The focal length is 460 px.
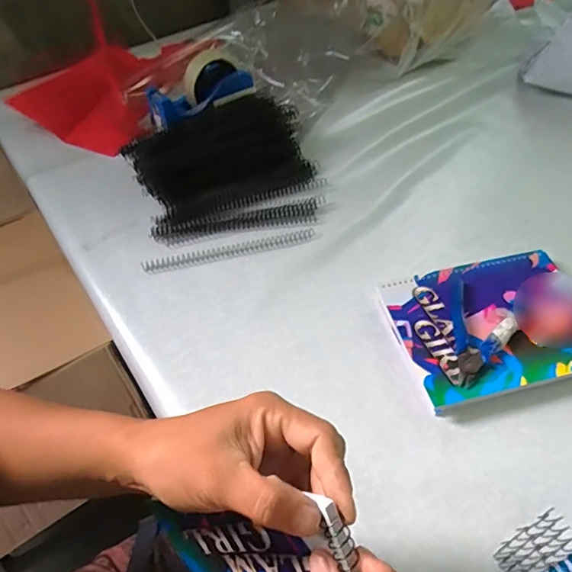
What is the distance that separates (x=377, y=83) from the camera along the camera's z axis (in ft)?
2.579

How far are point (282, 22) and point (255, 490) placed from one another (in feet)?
2.865

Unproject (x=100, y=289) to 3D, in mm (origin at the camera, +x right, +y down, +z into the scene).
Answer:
(-216, 4, 536)

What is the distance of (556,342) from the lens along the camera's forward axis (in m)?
0.450

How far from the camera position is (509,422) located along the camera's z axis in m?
0.417

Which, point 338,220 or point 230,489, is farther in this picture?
point 338,220

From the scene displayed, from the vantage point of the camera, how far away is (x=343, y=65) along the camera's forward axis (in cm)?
78.7

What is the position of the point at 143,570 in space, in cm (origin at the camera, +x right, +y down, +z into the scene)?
(-13.9, 27.9, 45.0)

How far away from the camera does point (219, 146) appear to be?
0.610 m

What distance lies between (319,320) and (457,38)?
62.8 centimetres

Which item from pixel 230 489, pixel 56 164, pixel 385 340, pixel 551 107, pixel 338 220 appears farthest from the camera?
pixel 551 107

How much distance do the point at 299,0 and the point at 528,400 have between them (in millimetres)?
790

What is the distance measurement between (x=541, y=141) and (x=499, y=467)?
524 mm

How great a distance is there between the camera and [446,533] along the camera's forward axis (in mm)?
364

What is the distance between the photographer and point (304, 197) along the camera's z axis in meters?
0.609

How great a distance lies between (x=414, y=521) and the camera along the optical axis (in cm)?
37.1

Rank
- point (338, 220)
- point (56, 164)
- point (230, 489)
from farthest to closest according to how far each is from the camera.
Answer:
point (56, 164), point (338, 220), point (230, 489)

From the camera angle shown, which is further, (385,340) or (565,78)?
(565,78)

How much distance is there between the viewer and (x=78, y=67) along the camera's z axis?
0.830 meters

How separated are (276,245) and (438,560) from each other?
0.360 m

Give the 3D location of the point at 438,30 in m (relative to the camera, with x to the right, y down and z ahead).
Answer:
(0.258, -0.430, 0.775)

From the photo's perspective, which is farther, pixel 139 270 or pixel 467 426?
pixel 139 270

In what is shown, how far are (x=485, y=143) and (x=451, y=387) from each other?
0.436 meters
